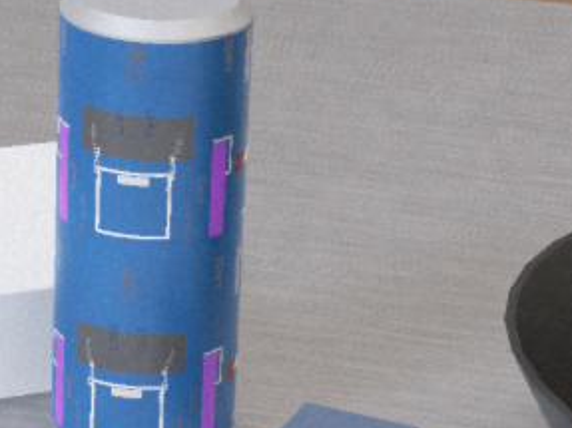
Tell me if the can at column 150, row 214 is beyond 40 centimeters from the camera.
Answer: yes
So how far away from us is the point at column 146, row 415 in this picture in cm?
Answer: 77.3 centimeters
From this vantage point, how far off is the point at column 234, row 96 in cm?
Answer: 74.9 centimeters
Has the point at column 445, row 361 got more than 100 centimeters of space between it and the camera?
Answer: no
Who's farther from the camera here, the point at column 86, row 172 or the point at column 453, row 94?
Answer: the point at column 453, row 94
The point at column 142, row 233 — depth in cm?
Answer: 75.2 centimeters
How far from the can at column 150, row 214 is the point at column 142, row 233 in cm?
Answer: 0.6 centimeters
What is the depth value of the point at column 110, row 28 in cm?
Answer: 73.3 centimeters
